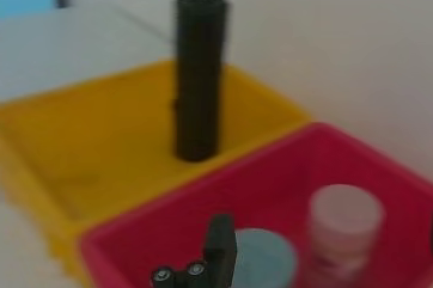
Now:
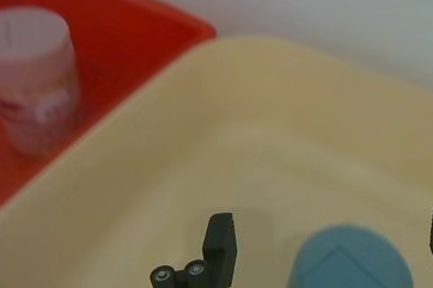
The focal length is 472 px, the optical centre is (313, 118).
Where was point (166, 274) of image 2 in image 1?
on the gripper
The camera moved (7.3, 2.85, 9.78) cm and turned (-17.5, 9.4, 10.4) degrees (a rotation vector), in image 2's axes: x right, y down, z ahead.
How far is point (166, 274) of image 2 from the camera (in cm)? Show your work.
Same point in image 1: it moves with the camera, so can't triangulate
Estimated depth ≈ 14.7 cm
